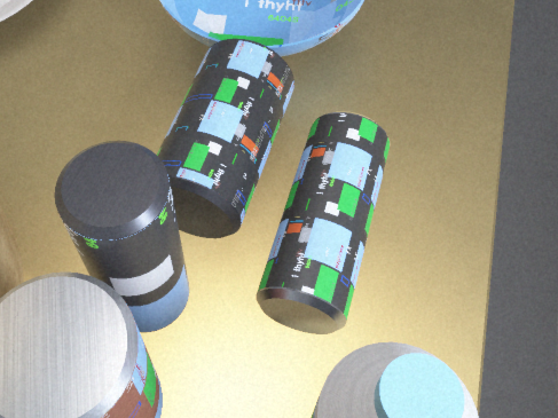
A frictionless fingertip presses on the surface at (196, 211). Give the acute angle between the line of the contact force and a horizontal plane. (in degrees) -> 0°
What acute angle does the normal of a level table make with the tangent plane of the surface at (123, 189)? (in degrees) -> 90°
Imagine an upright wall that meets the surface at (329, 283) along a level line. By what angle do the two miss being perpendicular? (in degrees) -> 27°
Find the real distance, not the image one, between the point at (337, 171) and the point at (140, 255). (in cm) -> 14.2cm
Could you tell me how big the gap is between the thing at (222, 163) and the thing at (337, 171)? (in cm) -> 2.0cm
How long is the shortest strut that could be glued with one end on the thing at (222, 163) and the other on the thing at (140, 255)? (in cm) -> 1.9cm
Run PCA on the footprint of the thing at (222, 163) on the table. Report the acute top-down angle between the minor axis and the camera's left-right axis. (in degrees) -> 13°
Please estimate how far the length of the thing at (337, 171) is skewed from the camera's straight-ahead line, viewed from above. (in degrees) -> 12°
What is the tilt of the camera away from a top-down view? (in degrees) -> 29°
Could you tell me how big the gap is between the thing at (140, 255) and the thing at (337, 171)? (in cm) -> 4.2cm
